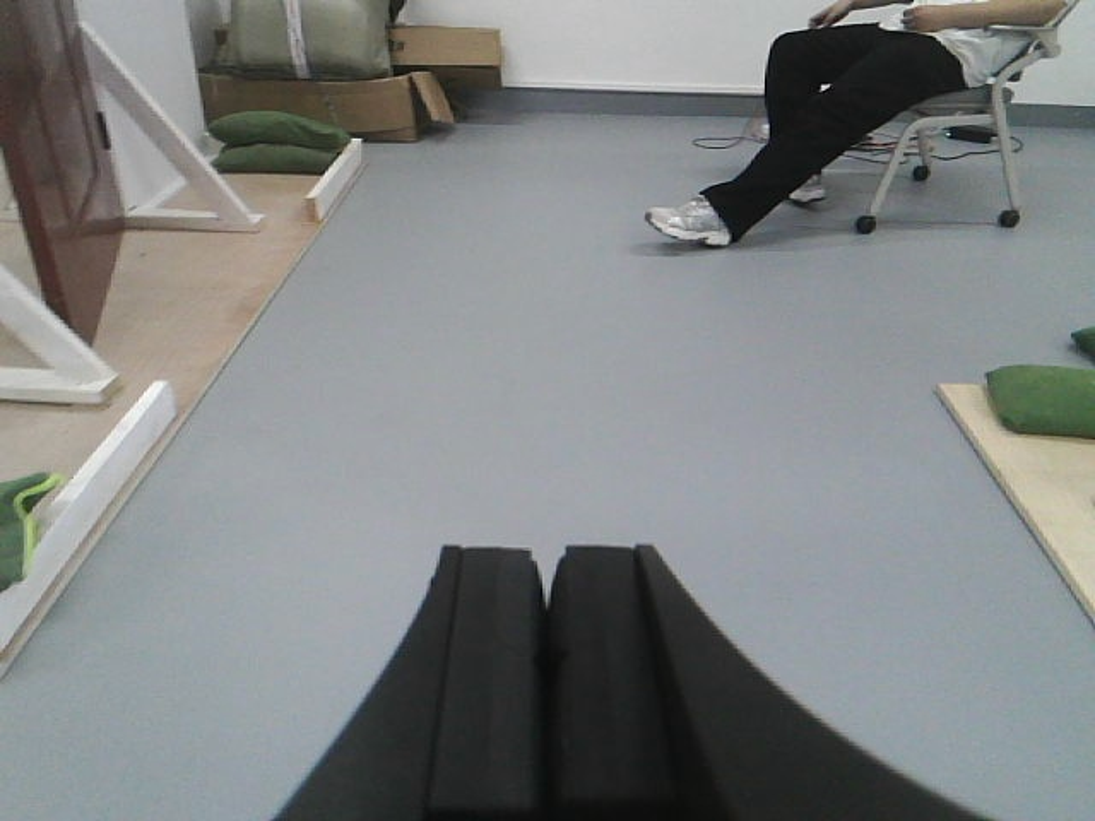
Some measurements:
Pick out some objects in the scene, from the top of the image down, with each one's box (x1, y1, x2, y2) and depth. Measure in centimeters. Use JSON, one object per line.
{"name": "brown wooden door", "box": [0, 0, 123, 342], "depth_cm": 185.7}
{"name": "white office chair", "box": [855, 0, 1078, 234], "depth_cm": 259.8}
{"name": "white wooden frame", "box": [80, 22, 263, 233], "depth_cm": 253.9}
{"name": "cardboard box", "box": [388, 24, 503, 89], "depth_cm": 355.0}
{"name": "cardboard box", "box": [198, 72, 455, 142], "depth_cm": 339.3}
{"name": "green sandbag", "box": [209, 109, 351, 151], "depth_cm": 298.7}
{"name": "green sandbag", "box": [212, 144, 337, 174], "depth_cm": 300.7}
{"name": "plywood board", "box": [0, 174, 320, 580], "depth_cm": 215.9}
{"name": "white wooden frame", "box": [0, 265, 118, 404], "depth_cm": 174.2}
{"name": "green sandbag", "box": [1071, 327, 1095, 357], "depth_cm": 205.2}
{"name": "green sandbag", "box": [987, 364, 1095, 438], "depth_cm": 172.8}
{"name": "white wooden frame", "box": [0, 381, 176, 676], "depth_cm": 135.2}
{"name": "plywood board", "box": [938, 385, 1095, 621], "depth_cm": 159.0}
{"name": "green sandbag", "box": [0, 472, 62, 590], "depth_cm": 121.2}

